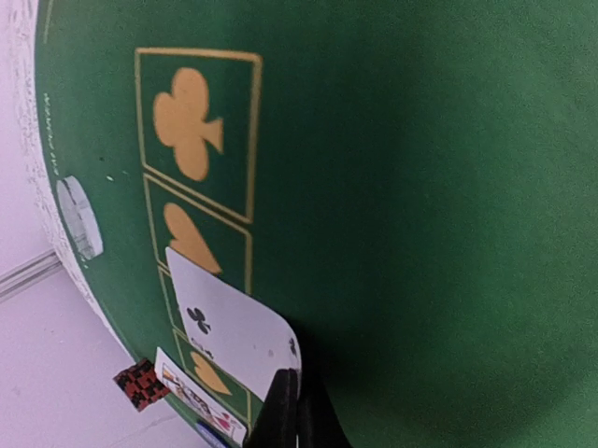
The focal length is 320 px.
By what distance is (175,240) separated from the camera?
0.113 m

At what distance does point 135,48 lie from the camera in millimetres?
85

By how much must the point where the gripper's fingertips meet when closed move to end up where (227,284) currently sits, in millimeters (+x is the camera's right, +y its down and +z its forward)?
(-23, -31, 9)

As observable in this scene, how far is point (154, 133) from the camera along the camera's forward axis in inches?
3.73

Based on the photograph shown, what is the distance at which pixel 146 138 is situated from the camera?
0.325 ft

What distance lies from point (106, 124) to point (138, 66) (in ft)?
0.139

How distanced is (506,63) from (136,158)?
0.382ft

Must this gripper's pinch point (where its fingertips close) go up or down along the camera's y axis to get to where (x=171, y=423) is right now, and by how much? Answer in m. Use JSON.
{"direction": "down", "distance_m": 0.203}

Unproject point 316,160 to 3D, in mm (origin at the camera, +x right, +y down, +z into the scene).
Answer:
(4, -12, 63)

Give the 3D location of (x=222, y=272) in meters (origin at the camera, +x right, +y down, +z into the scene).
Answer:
(-0.024, 0.017, 0.101)

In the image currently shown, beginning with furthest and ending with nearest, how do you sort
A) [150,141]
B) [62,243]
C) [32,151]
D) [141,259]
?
[62,243] → [32,151] → [141,259] → [150,141]

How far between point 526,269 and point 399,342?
0.035 metres

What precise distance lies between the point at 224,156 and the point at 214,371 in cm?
11.9

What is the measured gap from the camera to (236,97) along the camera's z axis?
69 mm

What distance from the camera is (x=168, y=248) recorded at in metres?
0.119

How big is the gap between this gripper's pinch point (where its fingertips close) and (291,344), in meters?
0.014

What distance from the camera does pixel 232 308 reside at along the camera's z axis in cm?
10.6

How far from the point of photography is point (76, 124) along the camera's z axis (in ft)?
0.465

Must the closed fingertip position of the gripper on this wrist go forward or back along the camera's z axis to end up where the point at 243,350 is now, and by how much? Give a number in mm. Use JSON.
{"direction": "forward", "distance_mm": 22}

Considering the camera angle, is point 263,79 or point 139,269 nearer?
point 263,79

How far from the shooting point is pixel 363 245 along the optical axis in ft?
0.213

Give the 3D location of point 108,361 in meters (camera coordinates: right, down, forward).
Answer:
(-0.265, 0.200, 0.366)

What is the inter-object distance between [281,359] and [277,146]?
0.072 meters

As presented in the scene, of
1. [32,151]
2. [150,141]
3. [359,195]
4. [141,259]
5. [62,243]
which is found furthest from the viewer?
[62,243]

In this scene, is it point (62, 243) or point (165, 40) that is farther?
point (62, 243)

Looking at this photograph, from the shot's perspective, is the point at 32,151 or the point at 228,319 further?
the point at 32,151
